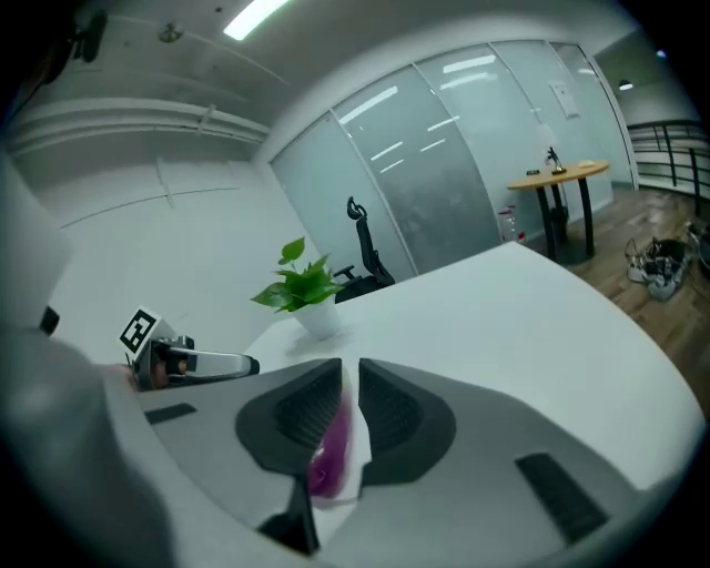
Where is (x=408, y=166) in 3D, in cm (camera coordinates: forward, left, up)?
(156.6, -59.0, 122.7)

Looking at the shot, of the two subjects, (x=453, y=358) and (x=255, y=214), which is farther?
(x=255, y=214)

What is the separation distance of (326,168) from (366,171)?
51.5cm

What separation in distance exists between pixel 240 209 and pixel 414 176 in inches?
79.45

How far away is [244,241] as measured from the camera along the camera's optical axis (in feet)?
5.335

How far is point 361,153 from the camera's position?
5.409 ft

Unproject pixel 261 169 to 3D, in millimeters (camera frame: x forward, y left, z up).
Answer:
(2049, 1382, 1662)

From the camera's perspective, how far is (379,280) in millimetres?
1509

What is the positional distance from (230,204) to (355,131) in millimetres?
1663

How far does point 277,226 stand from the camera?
6.732 feet

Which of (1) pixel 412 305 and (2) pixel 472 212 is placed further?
(2) pixel 472 212

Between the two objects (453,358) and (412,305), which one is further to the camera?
(412,305)

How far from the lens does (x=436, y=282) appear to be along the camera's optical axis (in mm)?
359

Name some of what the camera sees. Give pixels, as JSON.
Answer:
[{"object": "eggplant", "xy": [330, 459]}]

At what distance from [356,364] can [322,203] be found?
7.146ft

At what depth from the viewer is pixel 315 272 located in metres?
0.341

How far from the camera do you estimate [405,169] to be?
62.57 inches

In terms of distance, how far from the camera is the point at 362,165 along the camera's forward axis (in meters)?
1.709
